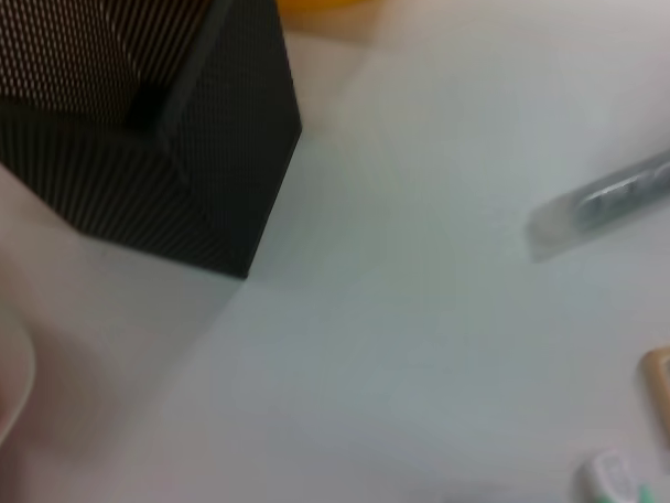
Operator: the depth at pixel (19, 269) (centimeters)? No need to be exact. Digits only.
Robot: 26
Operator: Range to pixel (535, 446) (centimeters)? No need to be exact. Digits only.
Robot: 22
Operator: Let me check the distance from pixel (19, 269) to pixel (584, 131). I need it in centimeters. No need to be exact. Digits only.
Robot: 23
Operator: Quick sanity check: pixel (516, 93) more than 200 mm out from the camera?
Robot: Yes
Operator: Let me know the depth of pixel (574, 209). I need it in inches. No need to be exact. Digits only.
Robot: 10
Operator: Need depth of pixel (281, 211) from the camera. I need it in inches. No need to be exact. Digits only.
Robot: 10
